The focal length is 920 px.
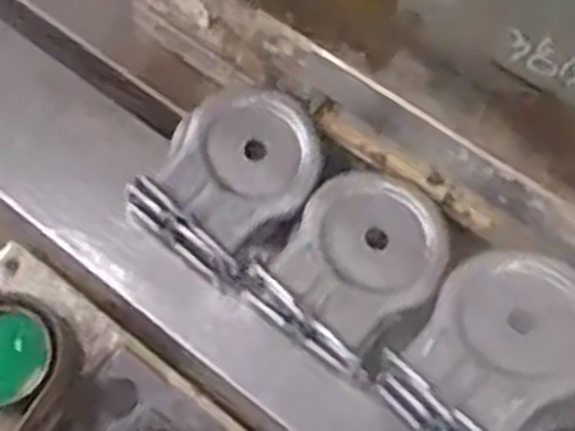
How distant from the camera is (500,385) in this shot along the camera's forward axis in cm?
57.0

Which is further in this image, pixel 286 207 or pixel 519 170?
pixel 286 207

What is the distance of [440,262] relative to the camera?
625 millimetres

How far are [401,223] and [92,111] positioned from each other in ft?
0.852

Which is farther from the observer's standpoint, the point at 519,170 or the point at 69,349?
the point at 69,349

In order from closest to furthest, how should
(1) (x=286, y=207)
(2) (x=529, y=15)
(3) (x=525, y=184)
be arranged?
(2) (x=529, y=15), (3) (x=525, y=184), (1) (x=286, y=207)

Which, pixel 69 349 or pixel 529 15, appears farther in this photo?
pixel 69 349

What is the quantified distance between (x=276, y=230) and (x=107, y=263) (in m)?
0.136

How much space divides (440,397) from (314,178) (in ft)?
0.565

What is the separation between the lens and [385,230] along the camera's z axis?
634mm

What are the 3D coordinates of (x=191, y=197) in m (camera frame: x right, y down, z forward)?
(-0.066, -0.013, 0.627)

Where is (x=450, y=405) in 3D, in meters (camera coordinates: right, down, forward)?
(0.094, 0.110, 0.568)

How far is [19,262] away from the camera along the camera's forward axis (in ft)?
2.444

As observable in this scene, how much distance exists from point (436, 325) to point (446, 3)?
19.5 centimetres

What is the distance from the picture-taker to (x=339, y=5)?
60.8 cm

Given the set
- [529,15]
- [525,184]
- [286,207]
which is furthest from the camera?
[286,207]

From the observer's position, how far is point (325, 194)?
633 mm

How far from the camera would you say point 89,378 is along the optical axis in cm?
70.7

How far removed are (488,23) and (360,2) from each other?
0.096 m

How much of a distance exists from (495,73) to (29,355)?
0.424 metres

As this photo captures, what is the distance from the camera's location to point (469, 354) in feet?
1.893

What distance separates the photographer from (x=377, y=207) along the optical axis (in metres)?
0.633

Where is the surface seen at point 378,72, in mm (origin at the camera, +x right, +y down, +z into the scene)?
(59, -94, 605)
